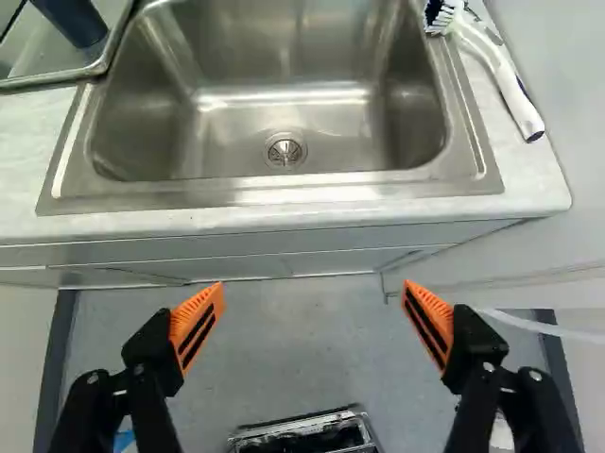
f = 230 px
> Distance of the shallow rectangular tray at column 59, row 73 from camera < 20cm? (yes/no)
no
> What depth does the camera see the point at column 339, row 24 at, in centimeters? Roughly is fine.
47cm
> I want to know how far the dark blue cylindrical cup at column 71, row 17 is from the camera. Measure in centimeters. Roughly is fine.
33cm
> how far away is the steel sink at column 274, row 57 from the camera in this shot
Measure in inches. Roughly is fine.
20in
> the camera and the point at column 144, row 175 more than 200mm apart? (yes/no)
yes
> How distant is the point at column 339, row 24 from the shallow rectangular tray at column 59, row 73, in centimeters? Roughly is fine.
52cm
